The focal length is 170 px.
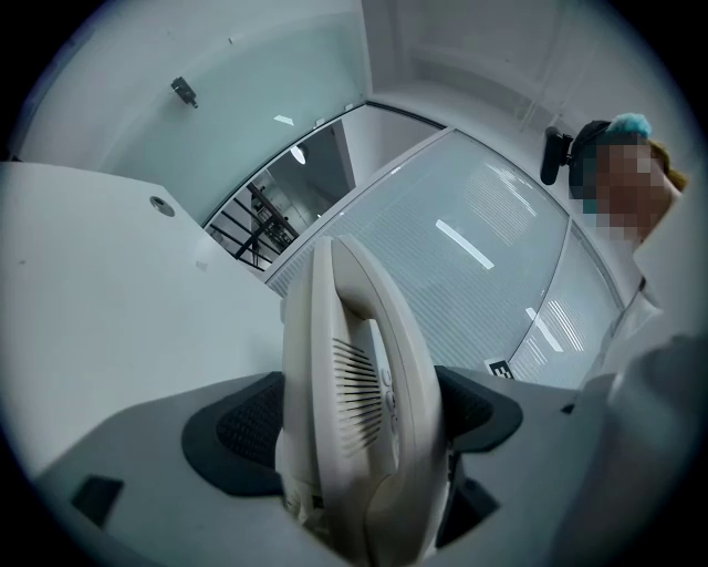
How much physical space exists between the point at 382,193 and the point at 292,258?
1.780ft

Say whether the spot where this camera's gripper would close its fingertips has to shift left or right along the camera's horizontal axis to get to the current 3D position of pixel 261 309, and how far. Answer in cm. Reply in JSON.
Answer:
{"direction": "left", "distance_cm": 20.6}

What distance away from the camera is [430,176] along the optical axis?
0.741 metres

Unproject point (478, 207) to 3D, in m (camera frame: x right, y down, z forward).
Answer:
(0.606, -0.381, 0.662)

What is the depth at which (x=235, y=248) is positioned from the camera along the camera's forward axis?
5.950 feet

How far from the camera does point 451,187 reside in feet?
2.322

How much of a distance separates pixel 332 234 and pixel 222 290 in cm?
57.3

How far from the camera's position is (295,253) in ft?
2.474

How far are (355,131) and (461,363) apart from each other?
2077mm

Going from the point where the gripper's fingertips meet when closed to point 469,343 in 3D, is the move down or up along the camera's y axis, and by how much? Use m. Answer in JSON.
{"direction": "down", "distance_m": 0.175}

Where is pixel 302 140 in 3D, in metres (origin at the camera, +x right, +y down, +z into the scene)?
(-0.404, -1.136, 1.027)

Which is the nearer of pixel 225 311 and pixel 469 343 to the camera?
pixel 225 311

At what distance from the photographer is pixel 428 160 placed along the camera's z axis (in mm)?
767

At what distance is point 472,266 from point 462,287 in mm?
107

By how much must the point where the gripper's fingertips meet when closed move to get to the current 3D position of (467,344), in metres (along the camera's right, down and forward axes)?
(0.433, 0.179, 0.449)

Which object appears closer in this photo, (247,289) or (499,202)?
(247,289)

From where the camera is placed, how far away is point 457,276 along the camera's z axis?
0.622 metres

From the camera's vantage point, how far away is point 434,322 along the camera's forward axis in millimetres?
603

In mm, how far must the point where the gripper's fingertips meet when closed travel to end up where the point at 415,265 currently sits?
620

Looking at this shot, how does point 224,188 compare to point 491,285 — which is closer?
point 491,285

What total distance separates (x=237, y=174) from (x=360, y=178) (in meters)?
1.477

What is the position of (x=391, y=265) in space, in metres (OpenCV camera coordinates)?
(0.152, -0.085, 0.682)

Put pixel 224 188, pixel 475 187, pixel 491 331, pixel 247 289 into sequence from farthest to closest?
pixel 224 188
pixel 475 187
pixel 491 331
pixel 247 289

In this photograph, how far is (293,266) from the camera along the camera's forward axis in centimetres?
75.1

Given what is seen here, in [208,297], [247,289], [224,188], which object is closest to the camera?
[208,297]

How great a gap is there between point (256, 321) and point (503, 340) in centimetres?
84.2

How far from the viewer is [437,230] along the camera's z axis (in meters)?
0.677
